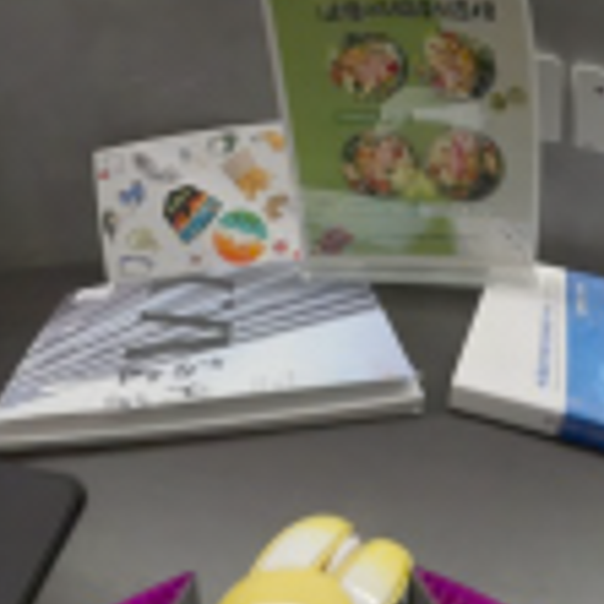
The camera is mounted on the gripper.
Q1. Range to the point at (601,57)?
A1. About 347 millimetres from the camera.

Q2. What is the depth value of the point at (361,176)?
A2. Depth: 398 millimetres.

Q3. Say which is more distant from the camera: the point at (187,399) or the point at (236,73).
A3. It would be the point at (236,73).

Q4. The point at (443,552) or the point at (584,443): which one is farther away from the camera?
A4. The point at (584,443), it's more distant.

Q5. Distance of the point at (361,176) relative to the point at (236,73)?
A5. 180 millimetres

